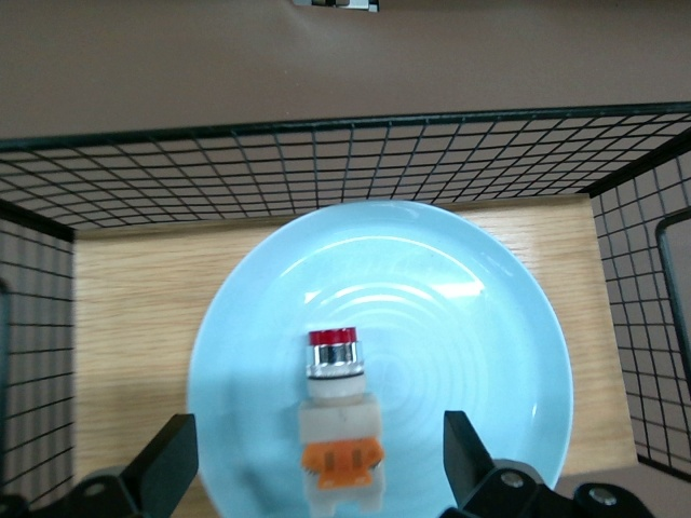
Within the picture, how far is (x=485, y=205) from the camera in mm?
266

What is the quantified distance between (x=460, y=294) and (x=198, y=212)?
0.516 ft

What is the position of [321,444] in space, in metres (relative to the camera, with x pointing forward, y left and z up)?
(0.208, 0.014, -0.090)

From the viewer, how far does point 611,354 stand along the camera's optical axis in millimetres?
255

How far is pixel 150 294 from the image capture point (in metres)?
0.235

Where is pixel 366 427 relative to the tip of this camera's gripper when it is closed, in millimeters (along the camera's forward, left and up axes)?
(46, -19, -20)

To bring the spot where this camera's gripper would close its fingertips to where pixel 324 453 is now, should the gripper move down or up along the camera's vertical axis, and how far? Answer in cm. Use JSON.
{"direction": "down", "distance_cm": 3.1}

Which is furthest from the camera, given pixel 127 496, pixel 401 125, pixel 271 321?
pixel 271 321

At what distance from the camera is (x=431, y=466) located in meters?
0.227

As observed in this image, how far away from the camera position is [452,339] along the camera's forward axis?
238 millimetres

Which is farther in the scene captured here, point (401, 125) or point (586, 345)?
point (586, 345)

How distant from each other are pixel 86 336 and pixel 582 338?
0.955 ft

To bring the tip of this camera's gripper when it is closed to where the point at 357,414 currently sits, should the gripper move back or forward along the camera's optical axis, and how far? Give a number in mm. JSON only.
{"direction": "forward", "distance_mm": 46}

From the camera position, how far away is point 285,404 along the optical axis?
0.225 metres

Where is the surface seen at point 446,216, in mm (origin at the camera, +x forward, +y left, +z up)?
(227, -53, 26)

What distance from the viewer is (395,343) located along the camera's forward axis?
0.239 m

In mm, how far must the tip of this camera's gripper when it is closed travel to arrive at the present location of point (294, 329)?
74

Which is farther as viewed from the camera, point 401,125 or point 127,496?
point 401,125

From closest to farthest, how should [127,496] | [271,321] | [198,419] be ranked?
[127,496], [198,419], [271,321]

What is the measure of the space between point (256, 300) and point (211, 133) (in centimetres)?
9.9

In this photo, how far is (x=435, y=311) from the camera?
9.40 inches

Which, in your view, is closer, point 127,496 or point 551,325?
point 127,496

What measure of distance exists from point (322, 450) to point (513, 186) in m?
0.187

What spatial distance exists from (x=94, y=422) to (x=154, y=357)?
0.047 meters

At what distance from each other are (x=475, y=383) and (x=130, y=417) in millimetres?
192

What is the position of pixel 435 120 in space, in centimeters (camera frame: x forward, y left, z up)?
(16.2, -3.4, 5.6)

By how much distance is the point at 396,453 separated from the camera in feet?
0.755
